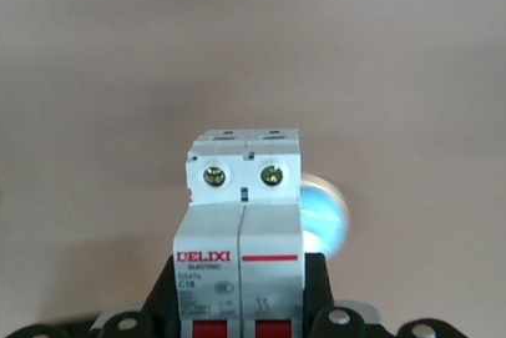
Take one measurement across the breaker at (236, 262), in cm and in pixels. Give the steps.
True size ≈ 3.5 cm
Edges: (175, 263), (303, 261)
Apparent size = sqrt((303 - 175)^2 + (263 - 261)^2) = 128 px
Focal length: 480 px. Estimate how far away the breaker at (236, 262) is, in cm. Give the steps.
Distance = focal length * true size / apparent size = 480 * 3.5 / 128 = 13.1 cm
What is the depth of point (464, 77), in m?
0.34
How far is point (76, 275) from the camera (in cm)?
40.6
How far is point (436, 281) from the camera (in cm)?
39.7
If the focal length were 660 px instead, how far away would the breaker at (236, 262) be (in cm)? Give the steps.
Distance = focal length * true size / apparent size = 660 * 3.5 / 128 = 18.0 cm
